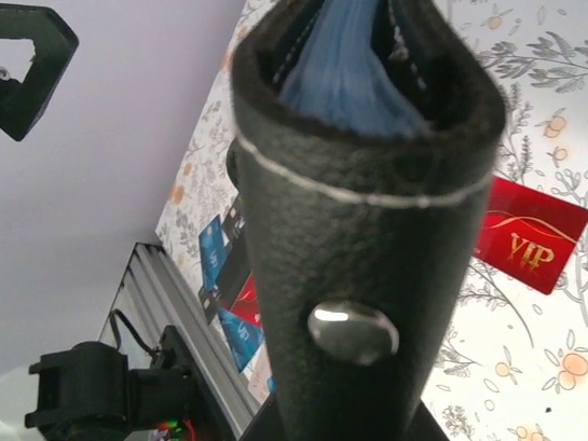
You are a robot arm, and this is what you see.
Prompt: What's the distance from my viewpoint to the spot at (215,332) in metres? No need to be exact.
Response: 0.53 metres.

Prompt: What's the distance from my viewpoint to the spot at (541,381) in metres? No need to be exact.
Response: 0.24 metres.

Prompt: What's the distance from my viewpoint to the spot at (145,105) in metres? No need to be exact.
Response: 0.68 metres.

